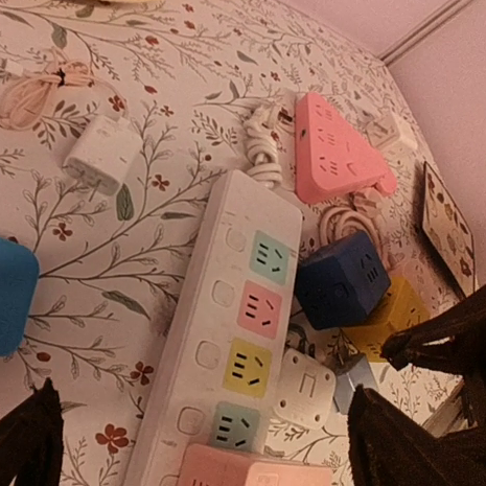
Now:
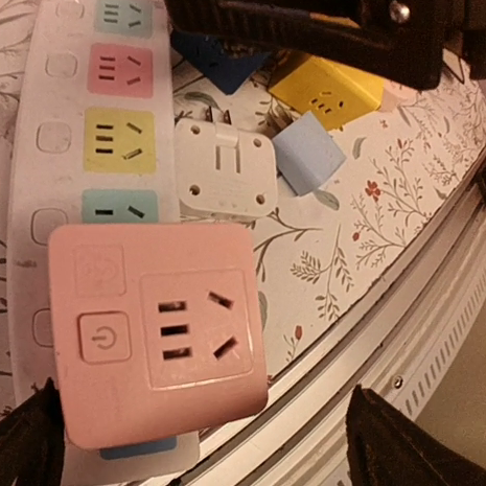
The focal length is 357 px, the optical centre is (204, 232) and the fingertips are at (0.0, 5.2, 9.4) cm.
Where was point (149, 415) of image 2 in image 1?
out of view
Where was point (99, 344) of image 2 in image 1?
out of view
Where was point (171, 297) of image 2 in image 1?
out of view
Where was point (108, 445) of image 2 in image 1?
out of view
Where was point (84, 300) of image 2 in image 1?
out of view
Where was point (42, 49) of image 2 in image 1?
[212, 274]
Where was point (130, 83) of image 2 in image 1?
[263, 324]
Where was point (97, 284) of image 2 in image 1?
out of view
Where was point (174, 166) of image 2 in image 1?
[274, 392]
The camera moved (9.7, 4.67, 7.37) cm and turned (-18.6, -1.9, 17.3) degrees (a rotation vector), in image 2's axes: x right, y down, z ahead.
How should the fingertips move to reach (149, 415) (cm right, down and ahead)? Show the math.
Same point in image 1: out of view, so can't triangulate
Depth by eye ≈ 8.2 cm
Right of the camera ≈ -1.4 cm
Down from the camera ≈ 4.7 cm
Offset = (right, down, depth) - fingertips = (-1.4, 4.7, 8.2) - (0.0, 5.2, 9.4) = (-1.4, -0.5, -1.2) cm
Between the fingers? yes
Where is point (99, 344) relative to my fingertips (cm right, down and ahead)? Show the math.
Same point in image 1: out of view, so can't triangulate
Depth by eye ≈ 8.1 cm
Right of the camera ≈ -2.6 cm
Down from the camera ≈ 2.7 cm
Offset = (right, down, depth) - fingertips = (-2.6, 2.7, 8.1) - (0.0, 5.2, 9.4) = (-2.6, -2.5, -1.3) cm
Between the fingers? no
